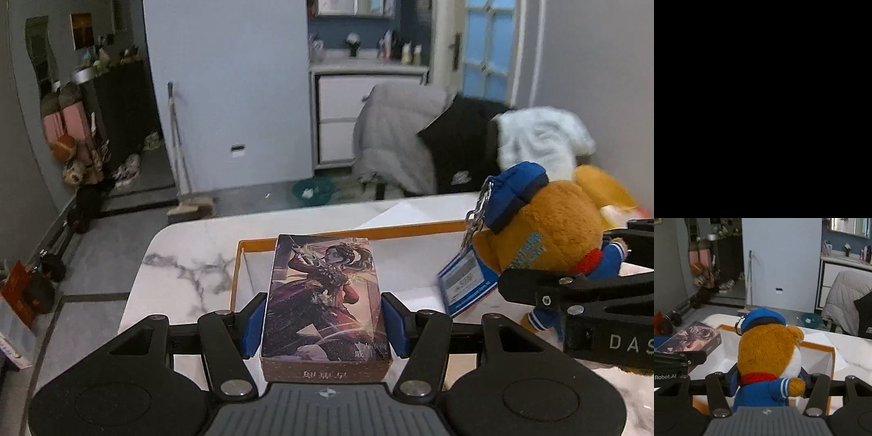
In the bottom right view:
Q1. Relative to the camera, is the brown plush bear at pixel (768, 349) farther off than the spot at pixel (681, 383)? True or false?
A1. true

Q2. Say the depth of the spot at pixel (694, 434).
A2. 1.7 inches

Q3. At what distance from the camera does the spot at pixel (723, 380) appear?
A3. 4.1 inches

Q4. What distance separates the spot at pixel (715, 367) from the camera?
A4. 16.1 inches

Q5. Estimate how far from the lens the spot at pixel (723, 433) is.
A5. 1.8 inches

